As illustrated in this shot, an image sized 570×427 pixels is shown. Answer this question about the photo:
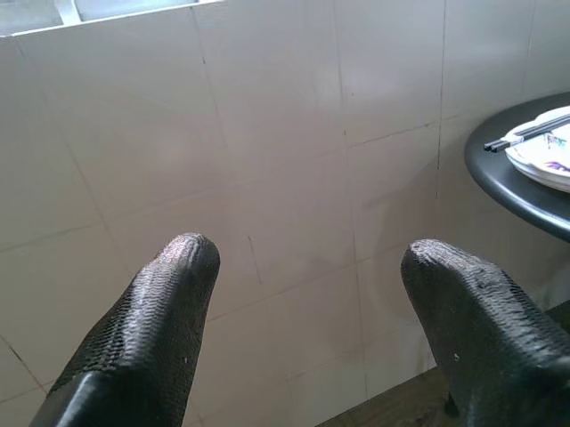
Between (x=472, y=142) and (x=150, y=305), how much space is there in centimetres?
59.8

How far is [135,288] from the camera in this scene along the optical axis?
70mm

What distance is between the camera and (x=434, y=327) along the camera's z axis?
88 mm

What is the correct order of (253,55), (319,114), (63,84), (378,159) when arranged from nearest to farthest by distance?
(63,84)
(253,55)
(319,114)
(378,159)

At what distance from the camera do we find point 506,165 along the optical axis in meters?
0.459

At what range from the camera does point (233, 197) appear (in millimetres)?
551

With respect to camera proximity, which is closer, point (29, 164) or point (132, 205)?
point (29, 164)

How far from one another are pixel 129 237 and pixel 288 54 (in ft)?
1.121

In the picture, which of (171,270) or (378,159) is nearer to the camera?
(171,270)

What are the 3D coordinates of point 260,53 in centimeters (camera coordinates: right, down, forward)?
(-4.1, -21.0, 47.5)

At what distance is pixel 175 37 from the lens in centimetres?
43.3

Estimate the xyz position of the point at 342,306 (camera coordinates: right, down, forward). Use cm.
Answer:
(10.7, 19.7, 75.2)

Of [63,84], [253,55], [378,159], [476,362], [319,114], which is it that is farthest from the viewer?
[378,159]

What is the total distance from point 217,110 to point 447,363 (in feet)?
1.509

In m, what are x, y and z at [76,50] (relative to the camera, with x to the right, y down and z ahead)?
(-0.243, -0.183, 0.403)

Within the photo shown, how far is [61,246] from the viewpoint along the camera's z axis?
0.488m

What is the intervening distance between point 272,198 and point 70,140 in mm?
286

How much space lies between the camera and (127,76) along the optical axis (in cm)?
43.2

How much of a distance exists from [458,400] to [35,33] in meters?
0.496

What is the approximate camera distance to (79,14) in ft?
1.465

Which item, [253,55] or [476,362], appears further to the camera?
[253,55]

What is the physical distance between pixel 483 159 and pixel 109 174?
50.4 cm

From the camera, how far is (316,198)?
0.610 metres
